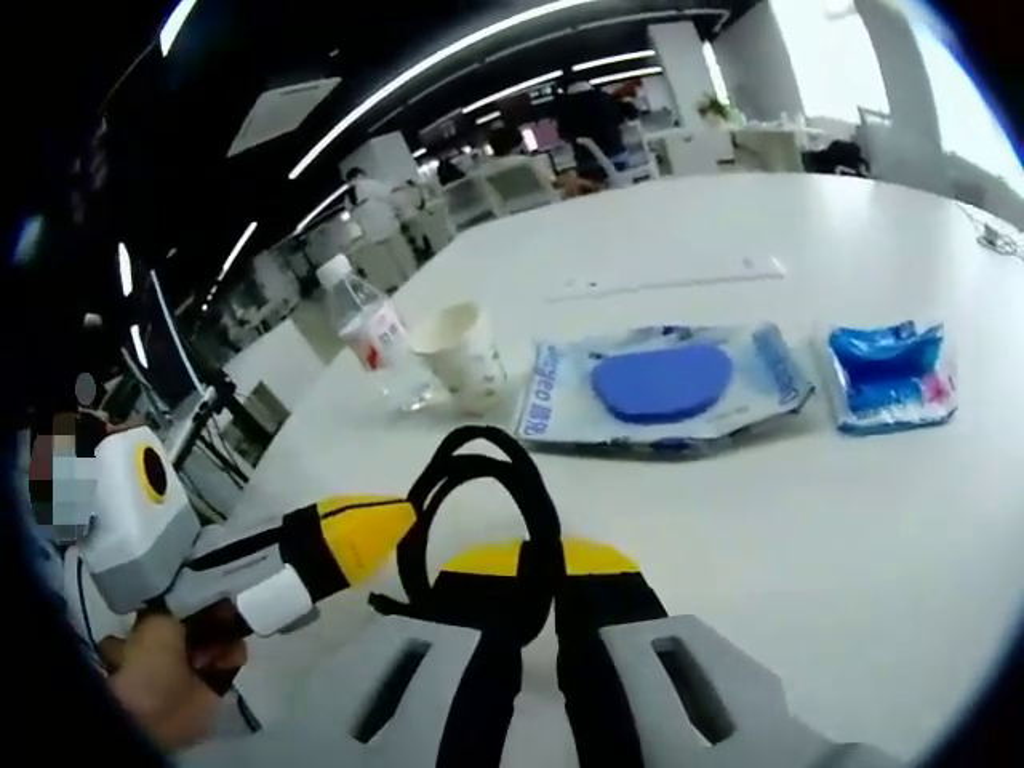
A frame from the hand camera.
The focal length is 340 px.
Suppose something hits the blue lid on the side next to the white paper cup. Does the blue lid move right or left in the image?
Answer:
Right.
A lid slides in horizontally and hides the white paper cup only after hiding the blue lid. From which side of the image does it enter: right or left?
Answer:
Right.
